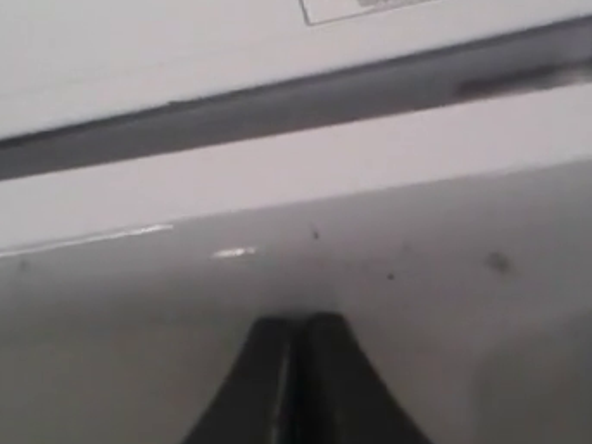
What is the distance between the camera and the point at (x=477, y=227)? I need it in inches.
Approx. 4.5 in.
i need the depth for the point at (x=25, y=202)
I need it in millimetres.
Approx. 130 mm.
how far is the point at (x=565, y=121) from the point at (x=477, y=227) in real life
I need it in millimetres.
Approx. 22 mm.
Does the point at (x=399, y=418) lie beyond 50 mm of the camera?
Yes.
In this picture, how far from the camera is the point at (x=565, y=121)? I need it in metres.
Approx. 0.120 m.
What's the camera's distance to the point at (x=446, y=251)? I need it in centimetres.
Approx. 11.5 cm.
